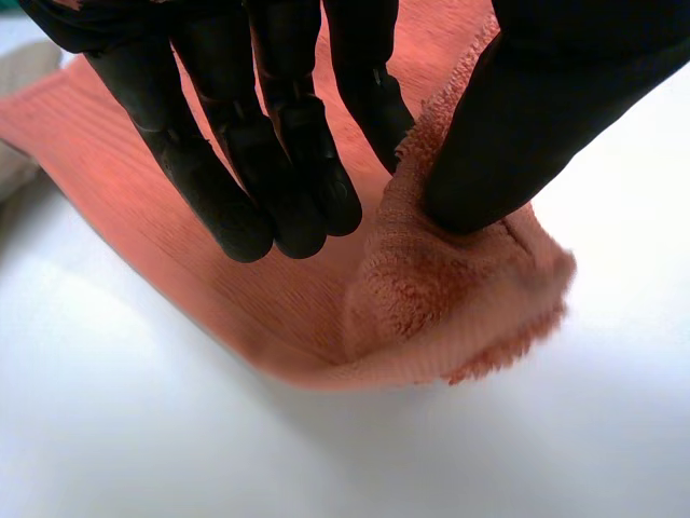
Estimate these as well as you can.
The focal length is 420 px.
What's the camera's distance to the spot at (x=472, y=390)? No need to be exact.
Roughly 152 mm.
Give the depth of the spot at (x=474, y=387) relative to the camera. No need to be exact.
Approximately 152 mm.
